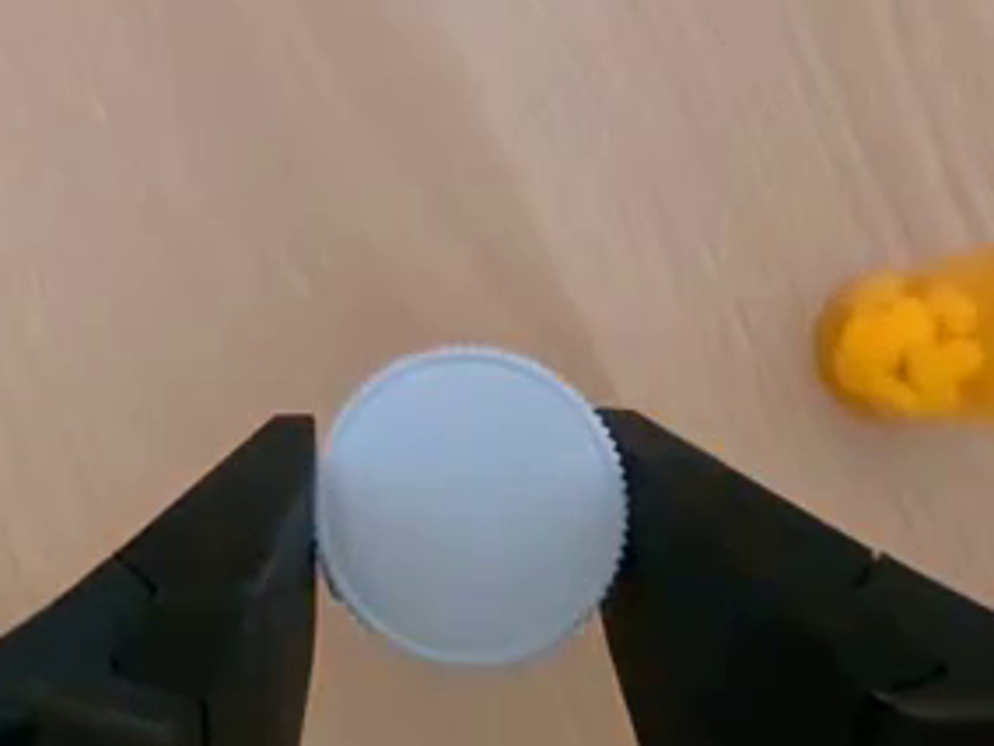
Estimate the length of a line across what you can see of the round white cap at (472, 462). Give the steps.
Actual size ≈ 2.8 cm
Endpoints: (472, 348), (472, 663)
Size in the image = 663 − 348 = 315 px
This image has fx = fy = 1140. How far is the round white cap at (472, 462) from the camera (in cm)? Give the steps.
Depth = focal length × actual size / size in the image = 1140 × 2.8 / 315 = 10.1 cm
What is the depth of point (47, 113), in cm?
17.6
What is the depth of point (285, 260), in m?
0.17
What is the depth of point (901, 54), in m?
0.18
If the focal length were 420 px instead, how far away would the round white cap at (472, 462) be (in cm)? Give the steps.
Depth = focal length × actual size / size in the image = 420 × 2.8 / 315 = 3.7 cm
